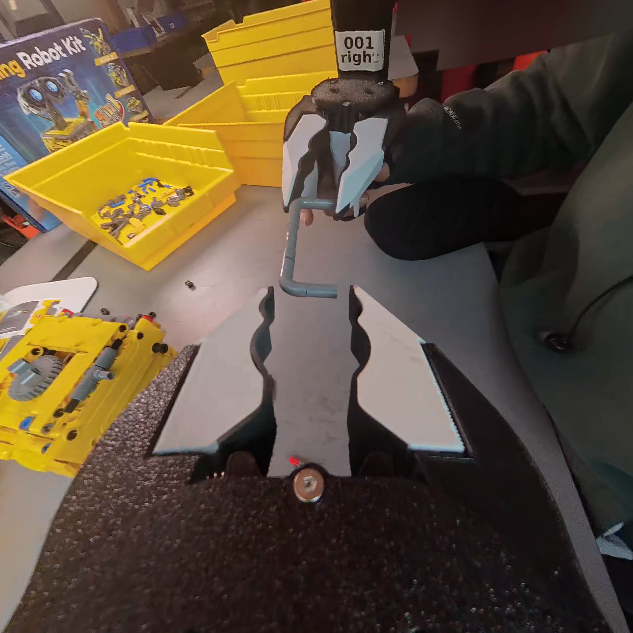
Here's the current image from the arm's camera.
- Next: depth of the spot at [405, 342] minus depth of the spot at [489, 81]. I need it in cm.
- Around -77.8 cm.
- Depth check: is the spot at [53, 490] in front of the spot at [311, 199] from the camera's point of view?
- No.
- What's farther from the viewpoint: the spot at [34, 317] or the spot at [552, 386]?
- The spot at [34, 317].
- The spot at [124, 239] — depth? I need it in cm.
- Around 43.4 cm.
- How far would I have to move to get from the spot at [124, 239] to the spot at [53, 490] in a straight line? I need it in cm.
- Around 35.7 cm.
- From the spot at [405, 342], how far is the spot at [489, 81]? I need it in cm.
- Around 122.8 cm.
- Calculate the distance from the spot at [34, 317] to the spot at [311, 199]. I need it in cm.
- Around 40.4 cm.
